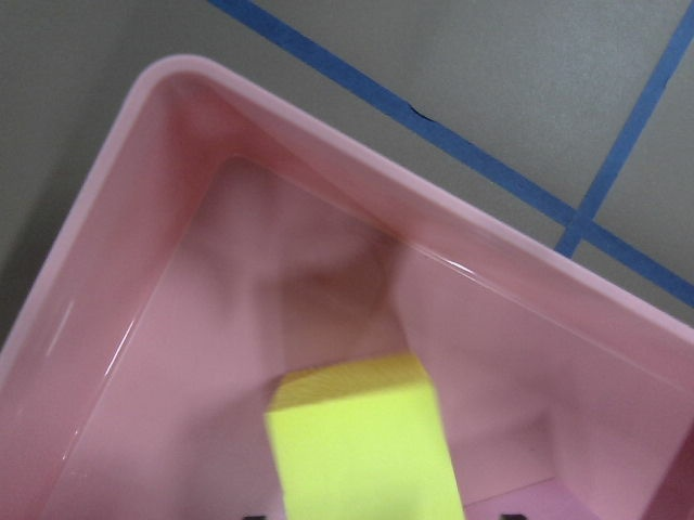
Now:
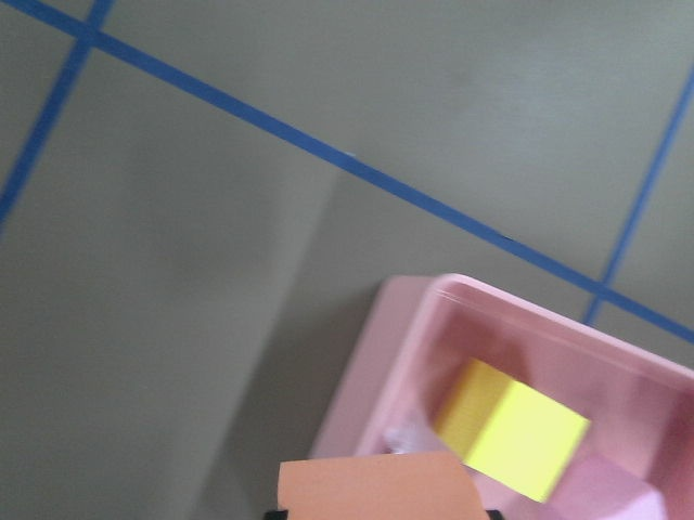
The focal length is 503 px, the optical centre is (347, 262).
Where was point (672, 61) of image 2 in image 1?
out of view
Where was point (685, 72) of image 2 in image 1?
out of view
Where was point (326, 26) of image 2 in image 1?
out of view
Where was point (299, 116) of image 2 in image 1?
out of view
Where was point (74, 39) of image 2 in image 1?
out of view
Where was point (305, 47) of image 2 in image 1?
out of view
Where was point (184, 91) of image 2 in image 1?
out of view
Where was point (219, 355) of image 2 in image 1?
out of view
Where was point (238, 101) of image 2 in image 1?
out of view
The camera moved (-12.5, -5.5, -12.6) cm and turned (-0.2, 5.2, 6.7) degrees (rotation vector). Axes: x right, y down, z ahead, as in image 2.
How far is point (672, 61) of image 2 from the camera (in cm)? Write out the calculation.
Match in image 1: out of view, so can't triangulate
Estimated depth ~ 37.6 cm
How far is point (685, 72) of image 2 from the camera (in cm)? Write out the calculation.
Match in image 1: out of view, so can't triangulate
Estimated depth ~ 37.9 cm
